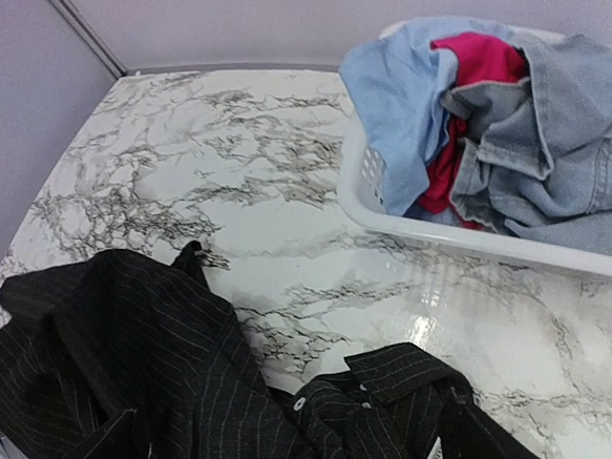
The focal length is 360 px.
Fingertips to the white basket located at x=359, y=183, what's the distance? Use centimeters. roughly 21.0cm
